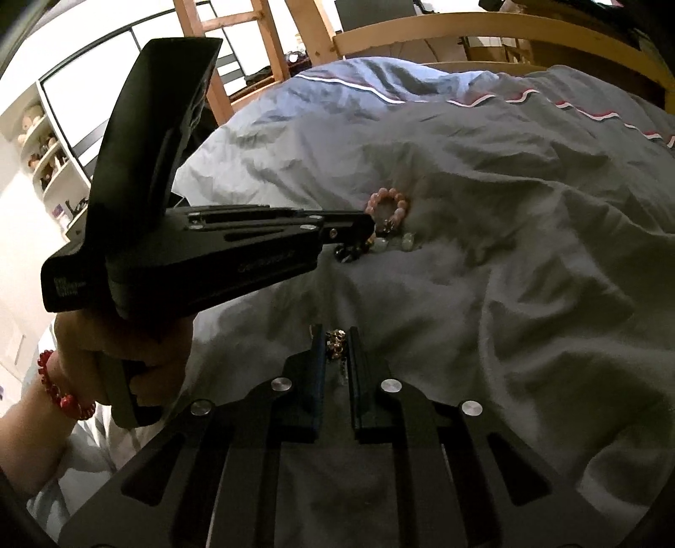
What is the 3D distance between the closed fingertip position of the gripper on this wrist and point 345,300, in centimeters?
3.2

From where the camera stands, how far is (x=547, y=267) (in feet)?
0.336

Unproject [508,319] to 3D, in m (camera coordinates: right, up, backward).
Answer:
(0.082, -0.022, -0.105)

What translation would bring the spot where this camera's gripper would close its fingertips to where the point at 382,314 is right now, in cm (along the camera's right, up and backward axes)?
(2.3, 1.4, -1.0)

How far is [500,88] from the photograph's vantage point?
26.2 centimetres

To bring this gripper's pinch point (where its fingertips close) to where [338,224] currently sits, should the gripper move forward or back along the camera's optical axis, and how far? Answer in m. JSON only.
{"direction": "forward", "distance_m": 0.020}

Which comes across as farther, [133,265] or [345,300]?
[345,300]

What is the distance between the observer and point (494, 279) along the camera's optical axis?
0.409ft

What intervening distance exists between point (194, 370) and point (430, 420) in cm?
16.5

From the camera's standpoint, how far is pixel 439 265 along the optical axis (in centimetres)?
14.9

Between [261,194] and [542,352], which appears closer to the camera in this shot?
[542,352]

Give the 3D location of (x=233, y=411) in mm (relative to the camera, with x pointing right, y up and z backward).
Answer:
(-33, -44, -70)

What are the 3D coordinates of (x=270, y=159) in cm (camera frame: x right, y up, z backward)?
(-8.0, 13.4, -28.2)

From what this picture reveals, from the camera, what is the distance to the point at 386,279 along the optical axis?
152 mm

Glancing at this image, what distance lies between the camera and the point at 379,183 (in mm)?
209

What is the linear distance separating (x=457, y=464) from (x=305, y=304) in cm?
13.1

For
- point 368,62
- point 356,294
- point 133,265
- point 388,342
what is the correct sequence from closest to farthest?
point 133,265, point 388,342, point 356,294, point 368,62

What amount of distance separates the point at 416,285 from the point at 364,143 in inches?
6.55

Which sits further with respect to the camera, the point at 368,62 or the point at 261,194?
the point at 368,62

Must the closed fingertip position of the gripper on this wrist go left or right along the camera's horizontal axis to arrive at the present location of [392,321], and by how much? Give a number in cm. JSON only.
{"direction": "right", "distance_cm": 2.8}

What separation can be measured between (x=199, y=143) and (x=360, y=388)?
144.5 cm

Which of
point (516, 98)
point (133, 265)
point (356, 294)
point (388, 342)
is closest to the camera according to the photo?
point (133, 265)

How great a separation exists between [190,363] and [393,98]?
450mm

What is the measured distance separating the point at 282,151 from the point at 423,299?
236 mm

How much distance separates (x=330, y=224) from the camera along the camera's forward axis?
5.76 inches

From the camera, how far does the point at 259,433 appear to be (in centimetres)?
5.7

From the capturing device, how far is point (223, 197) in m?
0.310
